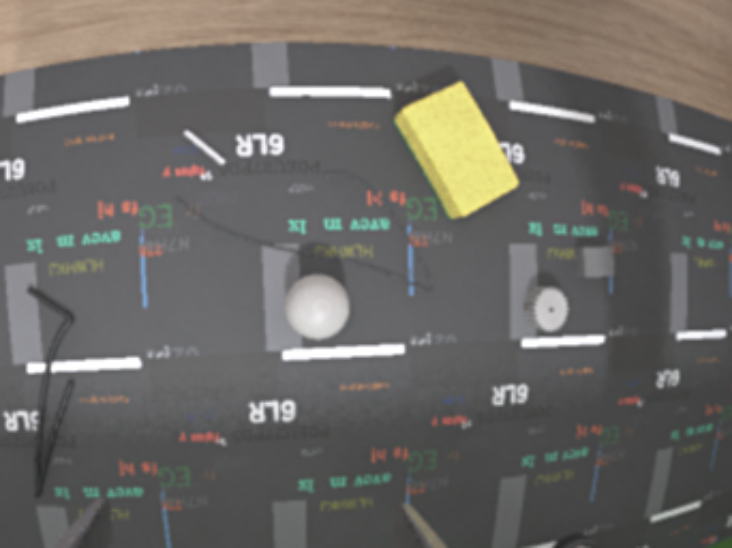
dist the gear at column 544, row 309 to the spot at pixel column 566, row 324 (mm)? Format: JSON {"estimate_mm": 55}
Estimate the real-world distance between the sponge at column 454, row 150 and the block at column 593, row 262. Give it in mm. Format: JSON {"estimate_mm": 205}
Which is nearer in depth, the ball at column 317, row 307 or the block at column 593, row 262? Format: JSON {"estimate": "ball"}
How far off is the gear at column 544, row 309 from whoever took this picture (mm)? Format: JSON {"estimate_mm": 513}
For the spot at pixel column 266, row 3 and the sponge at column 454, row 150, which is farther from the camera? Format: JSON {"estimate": "spot at pixel column 266, row 3"}
